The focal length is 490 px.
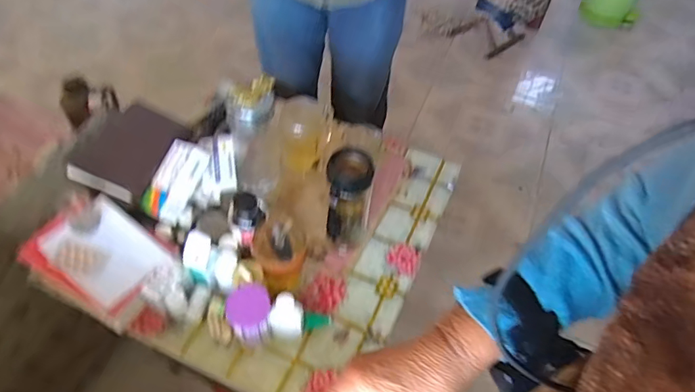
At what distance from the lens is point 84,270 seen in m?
0.756

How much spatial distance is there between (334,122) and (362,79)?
7.60 inches

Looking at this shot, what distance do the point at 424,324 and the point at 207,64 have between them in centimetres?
147.4

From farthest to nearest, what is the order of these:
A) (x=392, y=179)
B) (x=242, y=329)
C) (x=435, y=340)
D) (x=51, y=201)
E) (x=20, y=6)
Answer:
(x=20, y=6) → (x=392, y=179) → (x=51, y=201) → (x=242, y=329) → (x=435, y=340)

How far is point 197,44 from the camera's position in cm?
213.3

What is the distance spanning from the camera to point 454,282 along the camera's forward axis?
4.674 feet

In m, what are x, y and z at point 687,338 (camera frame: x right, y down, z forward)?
(0.126, 0.053, 0.180)

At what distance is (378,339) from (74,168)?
602mm

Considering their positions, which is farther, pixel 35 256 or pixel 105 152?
pixel 105 152

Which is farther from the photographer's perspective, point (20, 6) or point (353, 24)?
point (20, 6)

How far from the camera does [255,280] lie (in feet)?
2.407

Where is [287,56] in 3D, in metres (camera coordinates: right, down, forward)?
(-0.144, -0.334, 1.165)

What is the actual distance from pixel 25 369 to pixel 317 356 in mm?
555

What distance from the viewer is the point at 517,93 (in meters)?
1.947

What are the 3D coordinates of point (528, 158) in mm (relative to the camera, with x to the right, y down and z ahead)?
(631, -130, 1700)

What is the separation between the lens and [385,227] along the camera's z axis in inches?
37.02

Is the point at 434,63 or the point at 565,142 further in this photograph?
the point at 434,63

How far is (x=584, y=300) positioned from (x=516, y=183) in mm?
1357

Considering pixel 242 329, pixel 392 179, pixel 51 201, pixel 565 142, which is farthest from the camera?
pixel 565 142

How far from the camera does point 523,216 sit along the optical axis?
1628mm

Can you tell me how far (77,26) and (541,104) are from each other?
192.0 centimetres

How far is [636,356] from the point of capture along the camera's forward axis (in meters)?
0.194

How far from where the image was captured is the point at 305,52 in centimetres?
115.9
